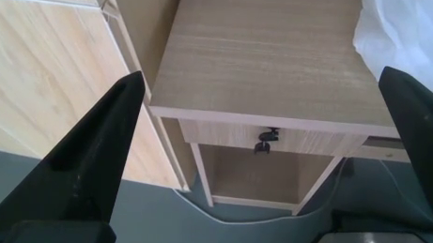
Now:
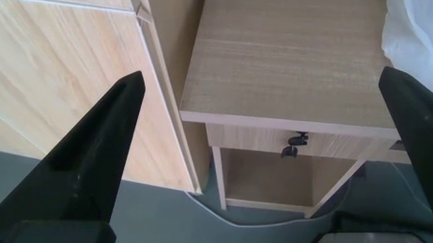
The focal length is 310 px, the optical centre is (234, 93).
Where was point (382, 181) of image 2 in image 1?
[370, 178]
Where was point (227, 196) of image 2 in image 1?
[213, 193]
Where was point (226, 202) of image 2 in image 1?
[213, 199]
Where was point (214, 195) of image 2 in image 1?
[200, 192]
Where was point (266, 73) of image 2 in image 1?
[237, 69]
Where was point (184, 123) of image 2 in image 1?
[162, 119]
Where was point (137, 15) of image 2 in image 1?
[103, 10]
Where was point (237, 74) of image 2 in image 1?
[208, 70]
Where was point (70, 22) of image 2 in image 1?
[39, 17]
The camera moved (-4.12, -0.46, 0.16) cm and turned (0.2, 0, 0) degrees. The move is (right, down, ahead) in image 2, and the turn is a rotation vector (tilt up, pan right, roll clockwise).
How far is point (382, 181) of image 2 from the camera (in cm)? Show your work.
Same point in image 1: (370, 178)
Lens distortion: small
Corrected for the turn = (370, 178) rotated by (-0.2, 0, 0) degrees = (370, 179)
Parallax in x = 370 - 382 = -12 px
Pixels from centre = 370 - 234 = 136 px
Depth = (focal length * move right - pixels from centre * move ahead) / parallax = (310 * (-4.12) - 136 * 0.16) / (-12) = (-1277.2 - 21.76) / (-12) = -1298.96 / (-12) = 108.2 cm
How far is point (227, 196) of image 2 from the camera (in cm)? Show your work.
Same point in image 1: (213, 193)
Lens distortion: small
Corrected for the turn = (213, 193) rotated by (-0.2, 0, 0) degrees = (213, 194)
Parallax in x = 213 - 227 = -14 px
Pixels from centre = 213 - 234 = -21 px
Depth = (focal length * move right - pixels from centre * move ahead) / parallax = (310 * (-4.12) - (-21) * 0.16) / (-14) = (-1277.2 - (-3.36)) / (-14) = -1273.84 / (-14) = 91.0 cm
